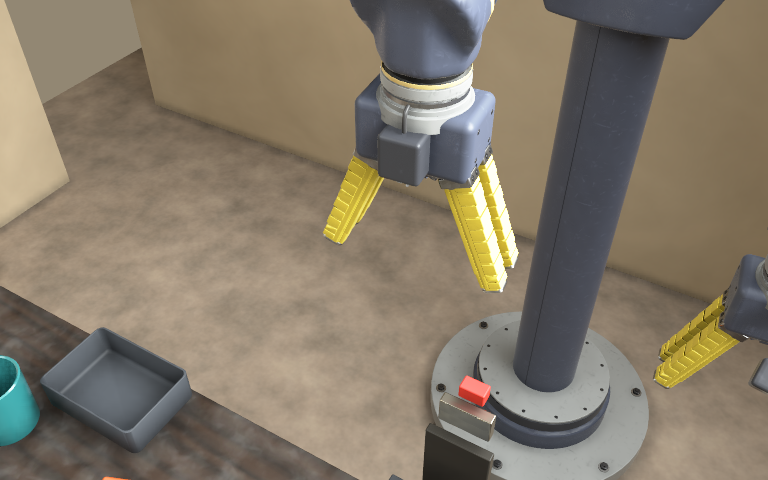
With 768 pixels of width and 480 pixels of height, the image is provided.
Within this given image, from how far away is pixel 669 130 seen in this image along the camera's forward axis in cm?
187.0

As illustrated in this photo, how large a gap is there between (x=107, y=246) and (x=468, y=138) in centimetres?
204.4

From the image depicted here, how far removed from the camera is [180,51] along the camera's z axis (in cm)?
266.2

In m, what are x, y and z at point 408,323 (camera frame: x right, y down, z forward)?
(0.069, 0.237, 2.066)

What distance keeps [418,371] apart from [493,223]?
1.417 metres

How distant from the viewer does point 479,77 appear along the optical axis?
6.789 feet

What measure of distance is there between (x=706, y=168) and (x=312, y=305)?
3.708 feet

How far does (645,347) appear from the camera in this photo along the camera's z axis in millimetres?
2001

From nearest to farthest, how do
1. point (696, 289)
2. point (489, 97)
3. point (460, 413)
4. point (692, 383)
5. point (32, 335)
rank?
1. point (489, 97)
2. point (460, 413)
3. point (32, 335)
4. point (692, 383)
5. point (696, 289)

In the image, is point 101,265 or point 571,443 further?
point 101,265

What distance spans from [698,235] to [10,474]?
1756 millimetres

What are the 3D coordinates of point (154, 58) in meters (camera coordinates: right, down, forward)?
(-0.870, -0.688, 2.762)

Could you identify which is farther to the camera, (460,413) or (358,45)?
(358,45)

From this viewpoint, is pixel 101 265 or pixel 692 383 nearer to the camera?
pixel 692 383

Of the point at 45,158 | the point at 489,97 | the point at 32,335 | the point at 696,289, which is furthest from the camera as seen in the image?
the point at 45,158

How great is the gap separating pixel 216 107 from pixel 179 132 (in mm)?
179

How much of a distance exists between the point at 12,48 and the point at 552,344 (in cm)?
179.1

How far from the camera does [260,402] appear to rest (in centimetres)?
186.8

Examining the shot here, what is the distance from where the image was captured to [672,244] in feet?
6.783

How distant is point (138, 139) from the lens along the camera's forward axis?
9.024ft

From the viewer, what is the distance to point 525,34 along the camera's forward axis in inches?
75.51

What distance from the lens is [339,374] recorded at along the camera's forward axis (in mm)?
1934

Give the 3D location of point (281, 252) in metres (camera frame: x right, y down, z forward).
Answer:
(-0.321, 0.039, 2.286)
